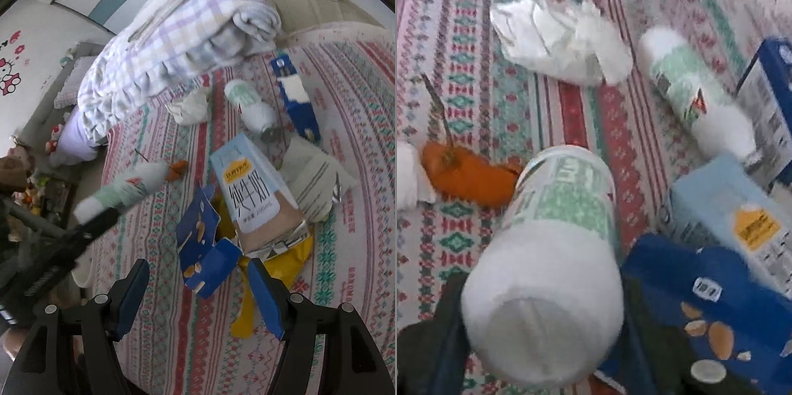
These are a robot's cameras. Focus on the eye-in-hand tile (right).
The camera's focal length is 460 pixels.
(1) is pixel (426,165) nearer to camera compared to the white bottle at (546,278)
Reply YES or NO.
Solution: NO
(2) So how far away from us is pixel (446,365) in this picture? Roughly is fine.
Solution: 8 cm
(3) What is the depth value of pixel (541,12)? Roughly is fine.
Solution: 24 cm
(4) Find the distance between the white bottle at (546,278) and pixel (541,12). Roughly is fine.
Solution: 19 cm
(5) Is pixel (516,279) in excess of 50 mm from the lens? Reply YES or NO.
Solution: YES
